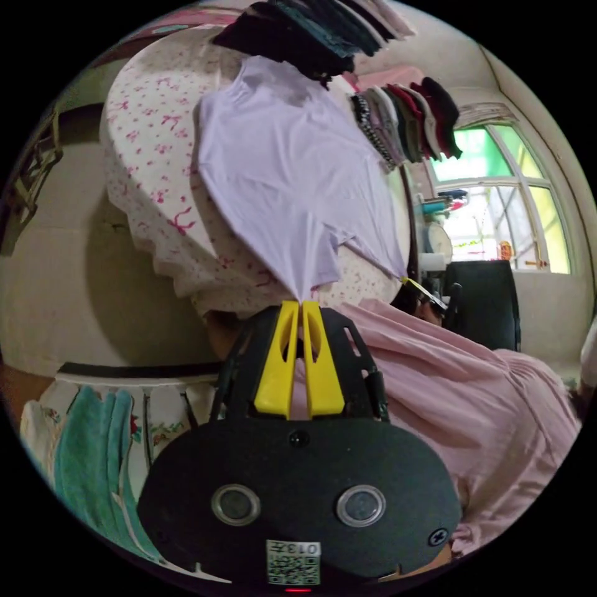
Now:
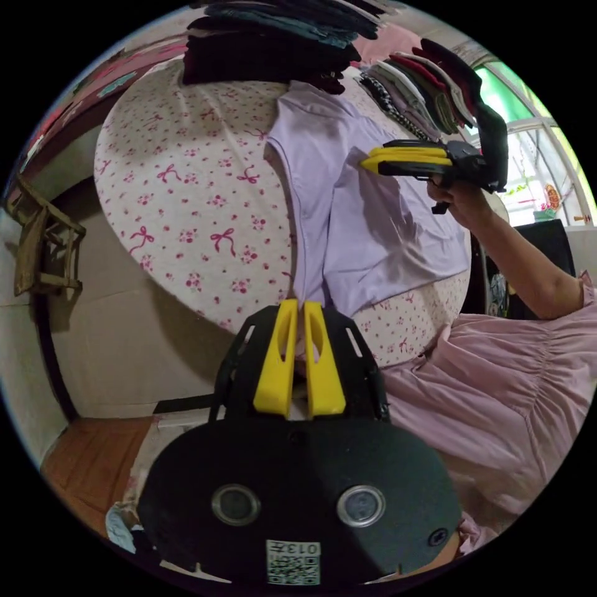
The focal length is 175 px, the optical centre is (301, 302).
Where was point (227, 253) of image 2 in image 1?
[166, 131]
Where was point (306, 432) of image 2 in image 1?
on the gripper
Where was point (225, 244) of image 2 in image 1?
[168, 126]
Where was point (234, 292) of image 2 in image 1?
[154, 154]
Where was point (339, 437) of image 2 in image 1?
on the gripper
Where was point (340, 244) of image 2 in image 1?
[262, 161]
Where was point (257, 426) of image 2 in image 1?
on the gripper
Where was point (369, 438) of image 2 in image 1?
on the gripper
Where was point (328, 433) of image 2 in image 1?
on the gripper
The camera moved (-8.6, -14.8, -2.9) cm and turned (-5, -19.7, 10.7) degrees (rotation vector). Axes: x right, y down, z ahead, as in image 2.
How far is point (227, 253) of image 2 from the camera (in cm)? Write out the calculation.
Match in image 1: (166, 131)
Lens distortion: too large to triangulate
Depth ≈ 18.5 cm
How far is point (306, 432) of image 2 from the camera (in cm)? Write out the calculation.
Match in image 1: it moves with the camera, so can't triangulate
Depth ≈ 4.8 cm
